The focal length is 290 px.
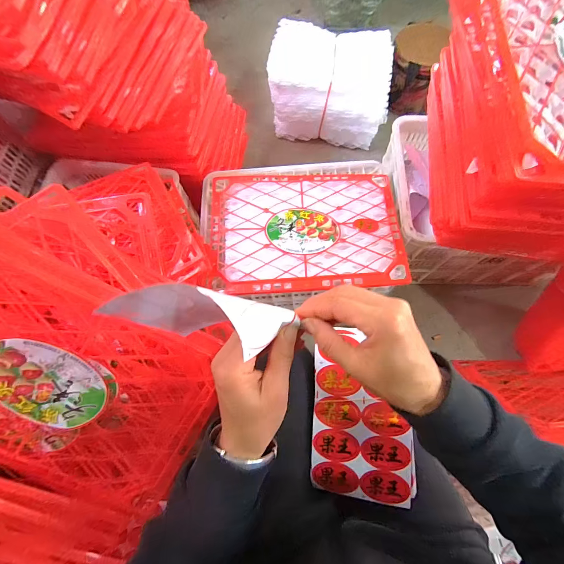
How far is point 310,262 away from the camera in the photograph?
0.60 meters

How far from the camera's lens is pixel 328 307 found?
0.758 ft

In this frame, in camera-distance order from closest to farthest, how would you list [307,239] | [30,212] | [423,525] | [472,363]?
[423,525] → [30,212] → [307,239] → [472,363]

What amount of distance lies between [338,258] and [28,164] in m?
0.86

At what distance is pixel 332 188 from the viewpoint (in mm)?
668

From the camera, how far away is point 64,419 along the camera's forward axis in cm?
41.9

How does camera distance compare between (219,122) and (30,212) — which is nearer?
(30,212)

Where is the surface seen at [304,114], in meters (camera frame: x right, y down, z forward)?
(0.080, -0.572, 0.974)

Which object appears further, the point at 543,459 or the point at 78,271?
the point at 78,271

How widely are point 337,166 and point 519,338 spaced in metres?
0.68

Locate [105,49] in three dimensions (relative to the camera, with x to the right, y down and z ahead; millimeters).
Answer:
(-315, -420, 532)

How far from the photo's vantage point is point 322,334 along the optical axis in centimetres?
23.3

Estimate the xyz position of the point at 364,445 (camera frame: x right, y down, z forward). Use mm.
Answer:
(104, 202, 354)

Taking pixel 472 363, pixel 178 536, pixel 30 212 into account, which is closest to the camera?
pixel 178 536

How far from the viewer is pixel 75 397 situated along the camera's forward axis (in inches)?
16.63

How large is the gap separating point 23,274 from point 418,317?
2.901 ft

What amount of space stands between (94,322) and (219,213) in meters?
0.37

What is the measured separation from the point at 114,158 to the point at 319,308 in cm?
84.4

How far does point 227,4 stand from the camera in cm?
150.9

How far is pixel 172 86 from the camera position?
0.68 meters

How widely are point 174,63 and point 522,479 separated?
2.964 feet

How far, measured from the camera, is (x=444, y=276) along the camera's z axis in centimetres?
82.2

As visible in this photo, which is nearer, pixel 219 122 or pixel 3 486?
pixel 3 486
